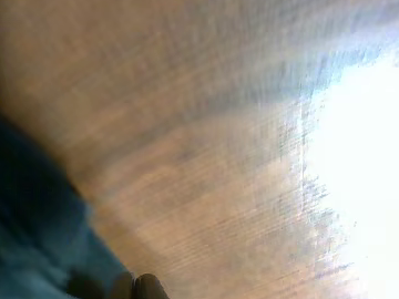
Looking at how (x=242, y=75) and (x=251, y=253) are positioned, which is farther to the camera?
(x=251, y=253)

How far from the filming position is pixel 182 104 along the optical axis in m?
0.11

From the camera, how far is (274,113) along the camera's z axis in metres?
0.11

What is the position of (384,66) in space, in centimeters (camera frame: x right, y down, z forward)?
(5.0, -2.3, 10.9)

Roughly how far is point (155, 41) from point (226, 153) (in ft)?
0.13

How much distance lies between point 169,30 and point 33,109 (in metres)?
0.04

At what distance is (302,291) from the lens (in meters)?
0.14

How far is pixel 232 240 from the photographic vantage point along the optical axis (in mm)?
129

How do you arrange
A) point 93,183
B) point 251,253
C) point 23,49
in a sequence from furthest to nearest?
point 251,253, point 93,183, point 23,49

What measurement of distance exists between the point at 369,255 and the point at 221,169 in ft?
0.22

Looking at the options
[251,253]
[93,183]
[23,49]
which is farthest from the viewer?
[251,253]

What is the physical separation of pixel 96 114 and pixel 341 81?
70 millimetres

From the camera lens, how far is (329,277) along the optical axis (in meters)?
0.14

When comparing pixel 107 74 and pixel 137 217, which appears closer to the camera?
pixel 107 74

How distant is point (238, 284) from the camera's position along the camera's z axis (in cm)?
14.0

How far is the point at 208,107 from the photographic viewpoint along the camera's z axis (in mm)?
107

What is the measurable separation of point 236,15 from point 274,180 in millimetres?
52

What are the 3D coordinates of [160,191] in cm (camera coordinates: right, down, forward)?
(-1.3, 1.4, 11.7)

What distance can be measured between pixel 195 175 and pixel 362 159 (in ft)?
0.17

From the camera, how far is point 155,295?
7.7cm

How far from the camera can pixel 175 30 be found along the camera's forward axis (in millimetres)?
97

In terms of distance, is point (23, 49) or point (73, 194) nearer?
point (23, 49)

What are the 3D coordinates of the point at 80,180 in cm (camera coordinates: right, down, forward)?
(-3.8, 1.0, 11.2)
